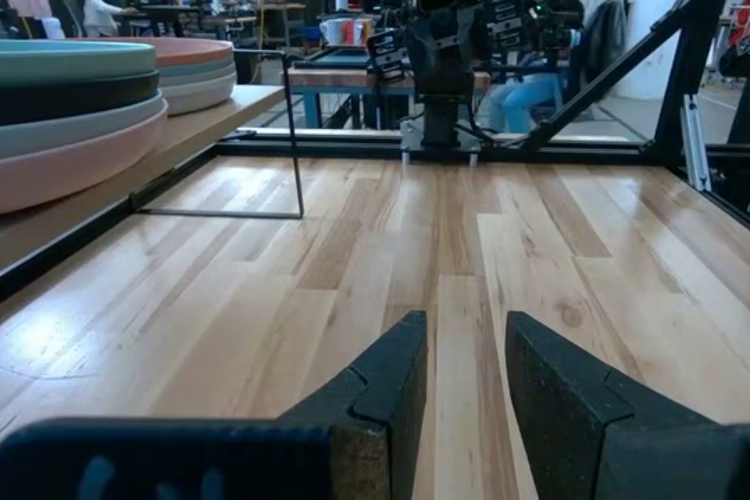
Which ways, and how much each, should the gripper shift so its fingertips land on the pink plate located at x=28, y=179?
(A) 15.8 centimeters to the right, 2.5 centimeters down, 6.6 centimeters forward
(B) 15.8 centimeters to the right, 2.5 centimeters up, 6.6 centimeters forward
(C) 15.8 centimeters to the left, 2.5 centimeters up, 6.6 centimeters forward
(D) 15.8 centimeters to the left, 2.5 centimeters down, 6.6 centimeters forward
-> (C)
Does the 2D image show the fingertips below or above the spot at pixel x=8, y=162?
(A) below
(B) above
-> (A)
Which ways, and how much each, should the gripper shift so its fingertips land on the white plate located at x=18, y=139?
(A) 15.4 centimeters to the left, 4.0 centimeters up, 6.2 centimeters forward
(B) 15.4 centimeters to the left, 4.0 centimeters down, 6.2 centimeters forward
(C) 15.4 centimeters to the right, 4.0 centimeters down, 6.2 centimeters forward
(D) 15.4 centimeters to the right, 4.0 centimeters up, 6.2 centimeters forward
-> (A)
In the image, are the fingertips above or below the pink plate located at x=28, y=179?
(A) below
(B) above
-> (A)
